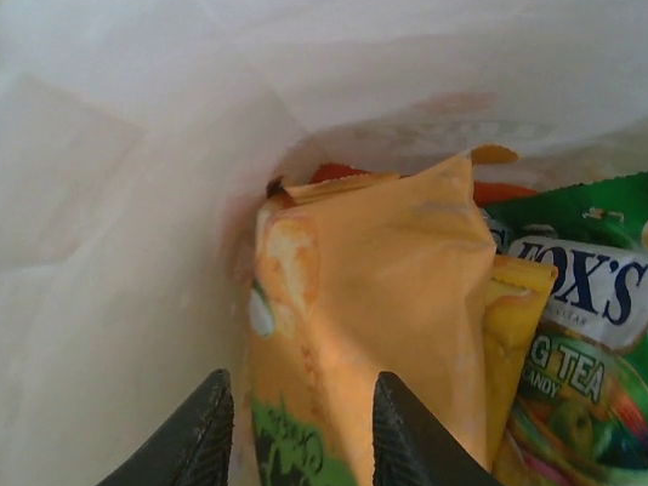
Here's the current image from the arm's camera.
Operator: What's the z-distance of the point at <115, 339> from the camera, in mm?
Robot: 148 mm
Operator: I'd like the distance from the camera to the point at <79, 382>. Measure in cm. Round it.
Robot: 14 cm
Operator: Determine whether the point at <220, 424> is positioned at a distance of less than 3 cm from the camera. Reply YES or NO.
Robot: NO
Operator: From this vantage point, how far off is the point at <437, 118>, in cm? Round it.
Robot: 16 cm
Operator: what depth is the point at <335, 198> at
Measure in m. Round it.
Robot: 0.14 m
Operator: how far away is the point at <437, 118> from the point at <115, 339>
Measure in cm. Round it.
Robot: 13 cm
